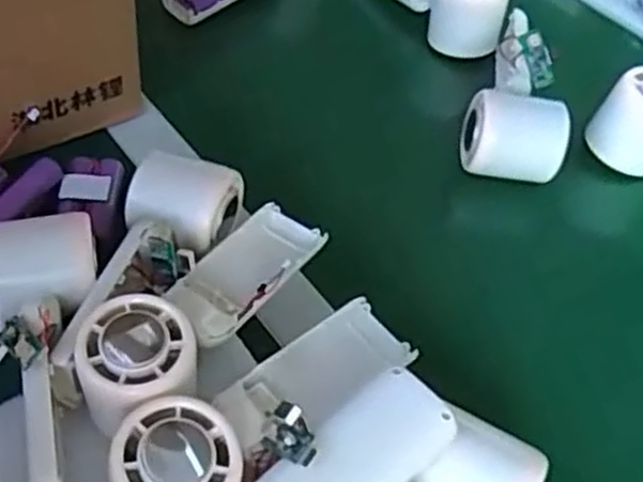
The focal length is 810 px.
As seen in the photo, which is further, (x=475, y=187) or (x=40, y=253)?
(x=475, y=187)

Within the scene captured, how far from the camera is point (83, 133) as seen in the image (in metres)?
0.532

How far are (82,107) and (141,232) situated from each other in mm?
130

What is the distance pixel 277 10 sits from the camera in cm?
76.2

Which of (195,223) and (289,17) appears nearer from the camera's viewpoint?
(195,223)

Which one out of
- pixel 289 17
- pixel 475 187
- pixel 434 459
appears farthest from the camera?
pixel 289 17

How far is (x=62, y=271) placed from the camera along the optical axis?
1.383ft

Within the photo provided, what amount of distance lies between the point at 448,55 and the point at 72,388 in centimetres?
41.3

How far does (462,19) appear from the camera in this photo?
24.97 inches

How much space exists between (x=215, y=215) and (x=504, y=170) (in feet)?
0.685

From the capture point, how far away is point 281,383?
1.321 ft

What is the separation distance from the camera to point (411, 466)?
0.361 m

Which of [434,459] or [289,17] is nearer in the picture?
[434,459]

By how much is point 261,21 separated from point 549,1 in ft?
0.921

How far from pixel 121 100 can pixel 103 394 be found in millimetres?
245

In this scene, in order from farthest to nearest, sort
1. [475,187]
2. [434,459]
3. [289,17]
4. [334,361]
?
[289,17], [475,187], [334,361], [434,459]

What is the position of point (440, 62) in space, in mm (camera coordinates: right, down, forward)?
(93, -145, 669)

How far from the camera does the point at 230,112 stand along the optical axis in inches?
32.52

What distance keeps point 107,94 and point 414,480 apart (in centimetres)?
31.2

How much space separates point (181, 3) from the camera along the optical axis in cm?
63.3

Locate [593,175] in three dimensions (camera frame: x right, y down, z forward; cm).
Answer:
(18.9, -4.7, 60.7)

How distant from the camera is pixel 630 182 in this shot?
604 mm

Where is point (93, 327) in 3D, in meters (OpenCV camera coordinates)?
(-0.108, 0.041, 0.373)
